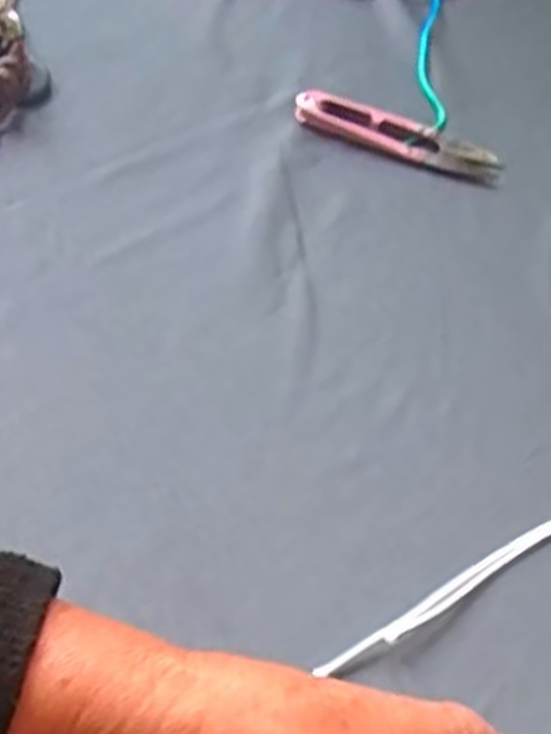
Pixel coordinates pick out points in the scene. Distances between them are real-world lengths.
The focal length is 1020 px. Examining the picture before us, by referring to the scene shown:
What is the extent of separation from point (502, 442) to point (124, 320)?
0.168 metres

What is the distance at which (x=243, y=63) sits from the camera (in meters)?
0.546

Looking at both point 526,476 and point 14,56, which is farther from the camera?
point 14,56

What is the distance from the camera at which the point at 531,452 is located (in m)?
0.404

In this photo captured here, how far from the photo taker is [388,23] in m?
0.562

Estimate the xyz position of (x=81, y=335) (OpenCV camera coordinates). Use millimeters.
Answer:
(-84, -13, 440)

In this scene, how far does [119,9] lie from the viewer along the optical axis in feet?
1.901

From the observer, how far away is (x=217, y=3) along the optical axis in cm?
58.1

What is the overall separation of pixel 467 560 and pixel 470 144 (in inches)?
8.78

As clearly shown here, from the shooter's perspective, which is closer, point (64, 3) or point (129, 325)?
point (129, 325)

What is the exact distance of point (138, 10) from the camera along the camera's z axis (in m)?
0.578

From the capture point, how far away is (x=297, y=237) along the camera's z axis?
0.470 meters

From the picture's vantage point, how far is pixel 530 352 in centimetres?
43.1

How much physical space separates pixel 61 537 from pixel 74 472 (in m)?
0.028

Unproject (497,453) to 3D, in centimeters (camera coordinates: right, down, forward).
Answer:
(8.8, 3.5, 40.4)

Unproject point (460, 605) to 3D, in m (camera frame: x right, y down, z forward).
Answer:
(0.067, 0.087, 0.366)

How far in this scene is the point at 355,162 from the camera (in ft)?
1.649

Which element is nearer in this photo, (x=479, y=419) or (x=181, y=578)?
(x=181, y=578)

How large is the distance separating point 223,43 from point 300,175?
11.1 centimetres

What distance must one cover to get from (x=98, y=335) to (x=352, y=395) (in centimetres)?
11.3

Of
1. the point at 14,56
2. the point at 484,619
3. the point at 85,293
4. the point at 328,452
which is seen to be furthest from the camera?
the point at 14,56

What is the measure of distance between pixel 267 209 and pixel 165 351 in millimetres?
93

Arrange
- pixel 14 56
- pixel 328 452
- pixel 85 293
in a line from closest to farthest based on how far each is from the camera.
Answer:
pixel 328 452
pixel 85 293
pixel 14 56
